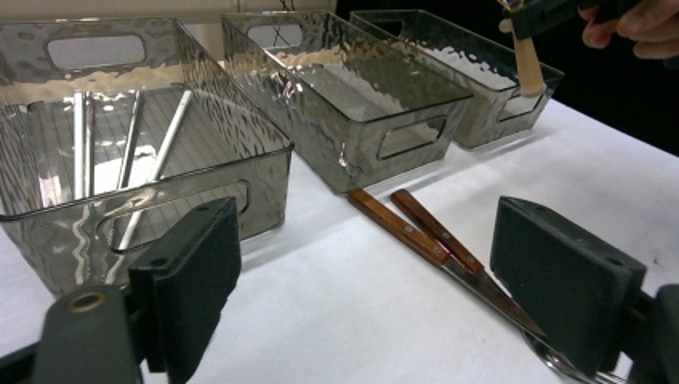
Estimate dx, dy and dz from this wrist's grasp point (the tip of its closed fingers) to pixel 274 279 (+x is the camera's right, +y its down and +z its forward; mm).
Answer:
(-54, 51, 123)

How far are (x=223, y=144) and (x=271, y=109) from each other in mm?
63

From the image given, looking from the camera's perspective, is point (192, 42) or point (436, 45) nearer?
point (192, 42)

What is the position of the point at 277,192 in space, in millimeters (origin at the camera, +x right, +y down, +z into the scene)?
(-43, 0, 244)

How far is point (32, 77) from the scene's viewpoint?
330mm

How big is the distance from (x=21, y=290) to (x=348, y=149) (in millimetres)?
227

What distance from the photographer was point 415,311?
23.5 cm

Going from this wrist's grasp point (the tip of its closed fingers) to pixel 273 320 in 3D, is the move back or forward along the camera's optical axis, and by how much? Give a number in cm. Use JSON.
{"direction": "forward", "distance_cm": 10.1}

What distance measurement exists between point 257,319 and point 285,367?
34 millimetres

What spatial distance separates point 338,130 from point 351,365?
0.167 m

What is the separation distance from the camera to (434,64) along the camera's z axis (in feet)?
1.313

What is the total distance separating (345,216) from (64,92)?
0.315m

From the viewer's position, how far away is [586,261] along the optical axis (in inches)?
2.58

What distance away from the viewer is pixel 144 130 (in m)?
0.334

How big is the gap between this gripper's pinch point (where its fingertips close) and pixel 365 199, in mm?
184

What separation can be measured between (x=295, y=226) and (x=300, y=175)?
64 millimetres

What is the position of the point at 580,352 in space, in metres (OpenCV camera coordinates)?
(0.048, 0.032, 0.068)

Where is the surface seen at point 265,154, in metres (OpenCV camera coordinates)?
(-0.046, -0.024, 0.214)

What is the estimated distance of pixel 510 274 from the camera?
0.289 feet

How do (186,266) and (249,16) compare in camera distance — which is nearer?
(186,266)

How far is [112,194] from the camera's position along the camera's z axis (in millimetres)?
172

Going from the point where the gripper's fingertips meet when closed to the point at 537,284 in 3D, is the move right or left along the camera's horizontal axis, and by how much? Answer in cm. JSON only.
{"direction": "right", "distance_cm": 3.6}

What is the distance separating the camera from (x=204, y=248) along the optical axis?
7.4cm

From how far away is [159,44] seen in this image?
37.2 centimetres

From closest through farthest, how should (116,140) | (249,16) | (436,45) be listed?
(116,140) < (249,16) < (436,45)

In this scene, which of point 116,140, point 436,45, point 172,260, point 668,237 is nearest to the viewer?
point 172,260
